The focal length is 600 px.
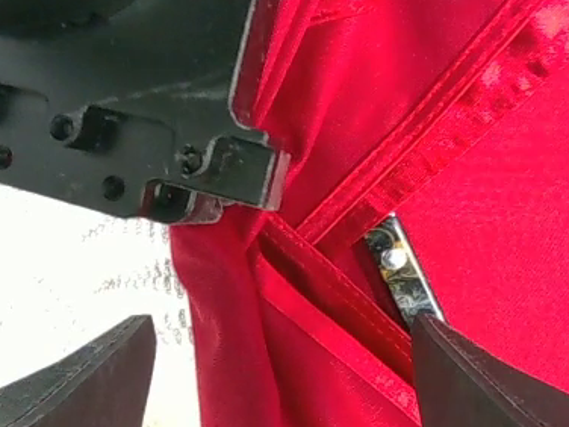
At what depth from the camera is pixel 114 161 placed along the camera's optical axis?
0.09 metres

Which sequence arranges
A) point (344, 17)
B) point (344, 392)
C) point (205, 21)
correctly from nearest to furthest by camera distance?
1. point (205, 21)
2. point (344, 17)
3. point (344, 392)

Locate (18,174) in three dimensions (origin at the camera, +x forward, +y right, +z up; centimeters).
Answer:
(9.3, -4.2, 0.6)

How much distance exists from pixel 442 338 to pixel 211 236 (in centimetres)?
7.1

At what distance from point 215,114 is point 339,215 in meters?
0.10

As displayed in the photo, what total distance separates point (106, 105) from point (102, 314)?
128 millimetres

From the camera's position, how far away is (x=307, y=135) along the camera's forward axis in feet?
0.58

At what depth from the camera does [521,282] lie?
18.9 cm

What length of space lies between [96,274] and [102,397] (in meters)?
0.10

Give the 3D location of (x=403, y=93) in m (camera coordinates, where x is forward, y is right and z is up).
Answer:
(0.176, 0.035, 0.035)

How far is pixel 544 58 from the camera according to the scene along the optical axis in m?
0.16

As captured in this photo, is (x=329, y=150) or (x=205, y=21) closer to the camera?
(x=205, y=21)

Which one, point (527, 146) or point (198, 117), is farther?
point (527, 146)

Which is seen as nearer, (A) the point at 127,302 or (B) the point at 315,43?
(B) the point at 315,43

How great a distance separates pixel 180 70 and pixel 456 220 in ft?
0.42

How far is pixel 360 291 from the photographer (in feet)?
0.61

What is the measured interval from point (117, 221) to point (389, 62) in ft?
0.32

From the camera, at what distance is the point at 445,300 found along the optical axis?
7.51 inches

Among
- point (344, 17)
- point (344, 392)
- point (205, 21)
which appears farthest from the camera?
point (344, 392)

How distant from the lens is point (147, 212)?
93mm

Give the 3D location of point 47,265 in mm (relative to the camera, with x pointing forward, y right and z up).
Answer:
(197, -79, -17)

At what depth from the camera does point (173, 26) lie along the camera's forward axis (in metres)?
0.08

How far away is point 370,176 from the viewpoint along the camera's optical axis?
0.18 meters
